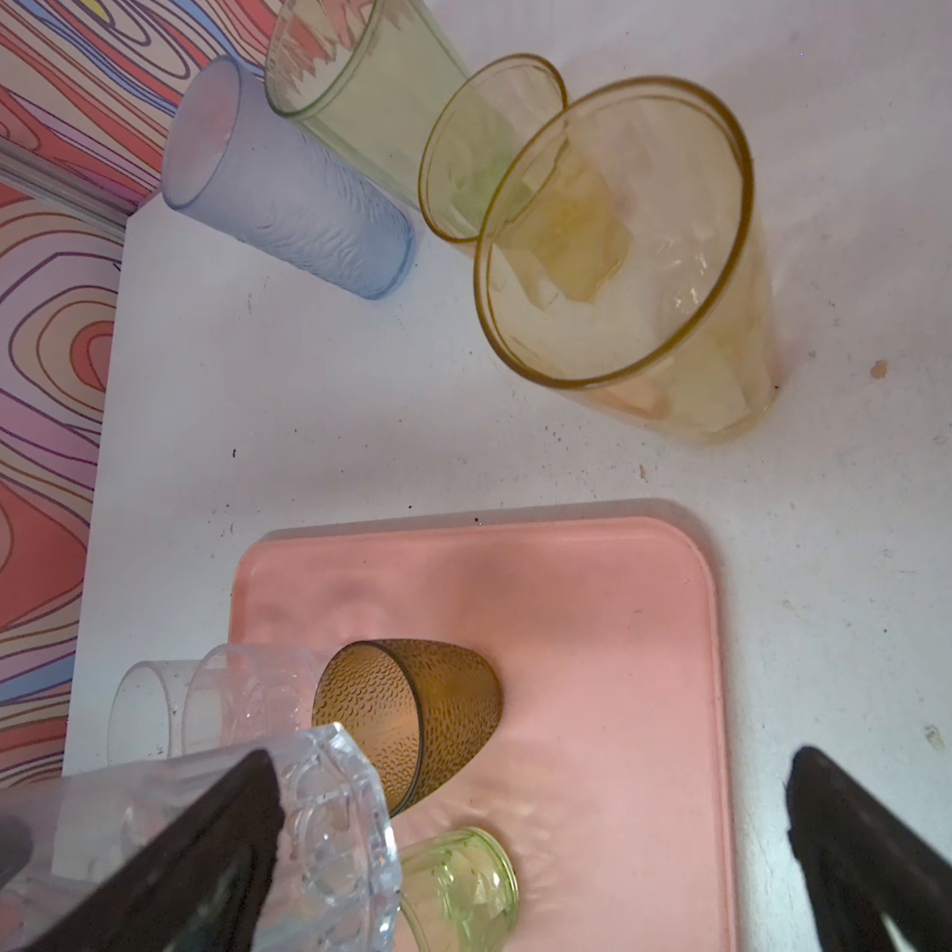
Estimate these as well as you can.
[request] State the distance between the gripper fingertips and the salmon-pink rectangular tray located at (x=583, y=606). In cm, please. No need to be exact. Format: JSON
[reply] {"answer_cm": 19}
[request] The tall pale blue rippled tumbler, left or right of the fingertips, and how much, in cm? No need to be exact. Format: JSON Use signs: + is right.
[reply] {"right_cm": -14}
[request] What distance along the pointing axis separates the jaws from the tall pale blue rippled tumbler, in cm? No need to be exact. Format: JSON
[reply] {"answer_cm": 27}
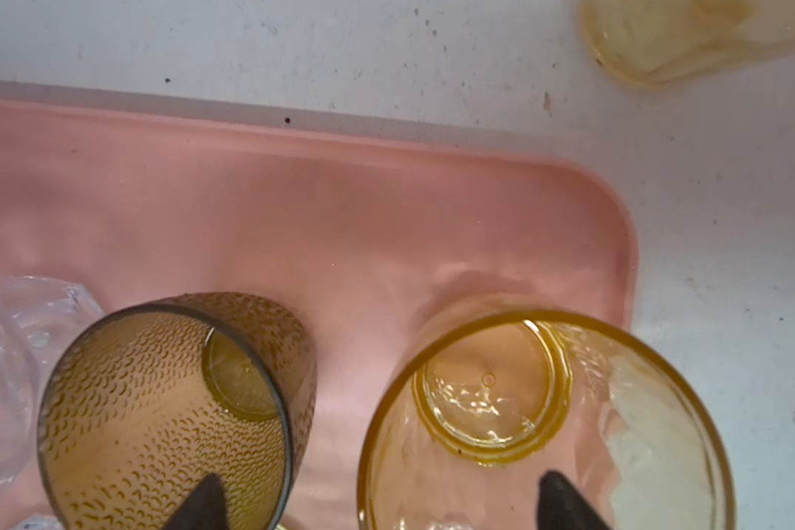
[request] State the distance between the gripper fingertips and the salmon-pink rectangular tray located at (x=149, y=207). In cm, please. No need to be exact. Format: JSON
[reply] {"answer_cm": 17}
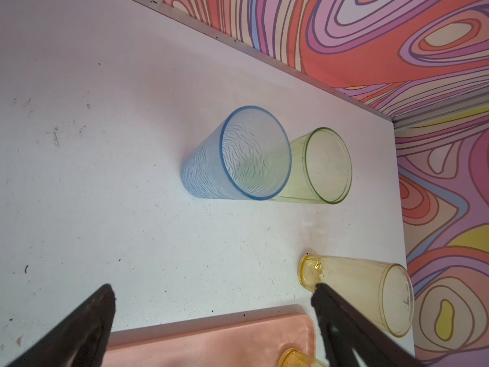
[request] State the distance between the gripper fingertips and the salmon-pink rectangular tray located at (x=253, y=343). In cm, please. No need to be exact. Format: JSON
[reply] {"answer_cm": 30}
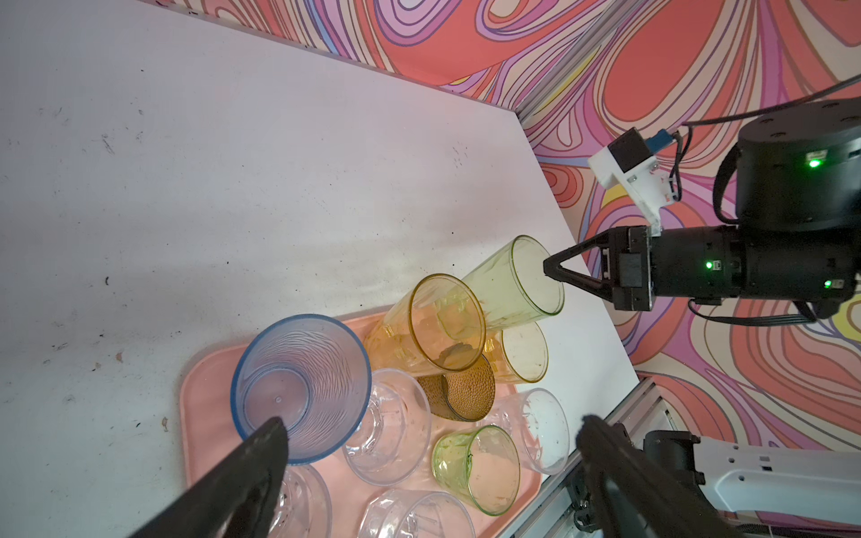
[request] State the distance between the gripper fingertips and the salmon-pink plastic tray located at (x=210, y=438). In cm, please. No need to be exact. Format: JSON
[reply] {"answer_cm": 27}
